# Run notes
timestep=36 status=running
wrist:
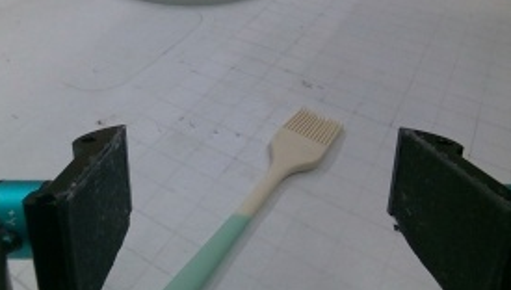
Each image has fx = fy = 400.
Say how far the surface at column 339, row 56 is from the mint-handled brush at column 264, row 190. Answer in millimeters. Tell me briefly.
Around 153 mm, point to point.

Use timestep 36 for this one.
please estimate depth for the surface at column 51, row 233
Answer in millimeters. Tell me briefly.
66 mm from the camera.

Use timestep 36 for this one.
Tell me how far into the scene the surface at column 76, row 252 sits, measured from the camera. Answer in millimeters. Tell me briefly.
Around 70 mm.

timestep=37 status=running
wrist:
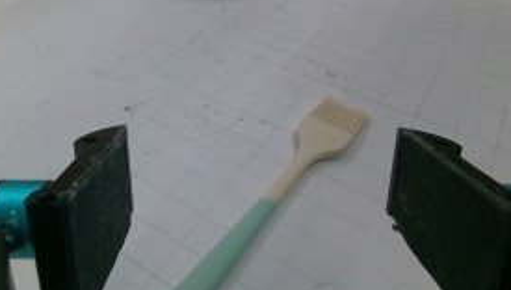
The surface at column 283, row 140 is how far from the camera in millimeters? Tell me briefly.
Somewhere near 247 mm.

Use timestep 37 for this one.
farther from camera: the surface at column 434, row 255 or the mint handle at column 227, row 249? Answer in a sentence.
I'd go with the mint handle at column 227, row 249.

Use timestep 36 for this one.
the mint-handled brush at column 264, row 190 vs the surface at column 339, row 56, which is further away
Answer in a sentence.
The surface at column 339, row 56 sits farther back.

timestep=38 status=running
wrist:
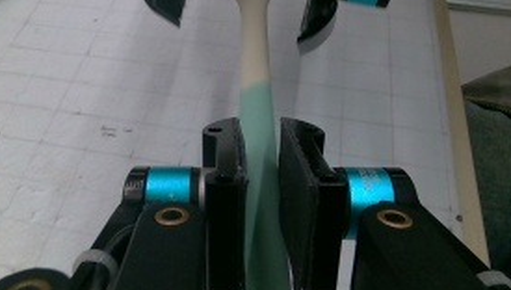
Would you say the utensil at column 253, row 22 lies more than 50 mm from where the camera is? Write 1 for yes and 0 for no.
1

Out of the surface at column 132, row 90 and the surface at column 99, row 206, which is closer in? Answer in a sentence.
The surface at column 99, row 206 is closer to the camera.

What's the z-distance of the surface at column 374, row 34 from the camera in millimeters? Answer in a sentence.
It's about 234 mm away.

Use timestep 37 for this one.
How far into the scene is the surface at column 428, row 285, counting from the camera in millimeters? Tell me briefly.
Somewhere near 190 mm.

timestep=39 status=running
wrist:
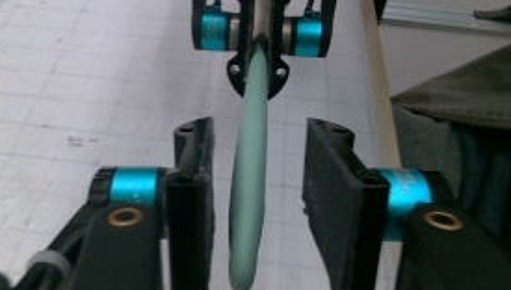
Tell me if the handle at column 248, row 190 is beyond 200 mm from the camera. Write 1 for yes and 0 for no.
0

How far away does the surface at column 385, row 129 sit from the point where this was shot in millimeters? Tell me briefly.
Around 231 mm.

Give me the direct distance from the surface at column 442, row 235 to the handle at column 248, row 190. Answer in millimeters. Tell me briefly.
Around 38 mm, point to point.

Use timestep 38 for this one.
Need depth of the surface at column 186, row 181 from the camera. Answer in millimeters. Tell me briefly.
Somewhere near 74 mm.

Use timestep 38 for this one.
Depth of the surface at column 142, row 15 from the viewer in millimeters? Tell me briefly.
Depth: 238 mm.

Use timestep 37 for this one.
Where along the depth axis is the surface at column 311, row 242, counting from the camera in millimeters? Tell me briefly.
Depth: 200 mm.

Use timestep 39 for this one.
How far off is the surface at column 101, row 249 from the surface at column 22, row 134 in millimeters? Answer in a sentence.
I'd say 181 mm.

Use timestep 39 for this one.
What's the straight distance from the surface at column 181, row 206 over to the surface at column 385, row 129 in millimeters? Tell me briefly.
About 179 mm.

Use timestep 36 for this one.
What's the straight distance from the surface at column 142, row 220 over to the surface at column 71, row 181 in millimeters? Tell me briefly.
Around 138 mm, point to point.

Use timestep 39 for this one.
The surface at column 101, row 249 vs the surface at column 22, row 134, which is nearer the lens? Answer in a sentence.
The surface at column 101, row 249 is closest.

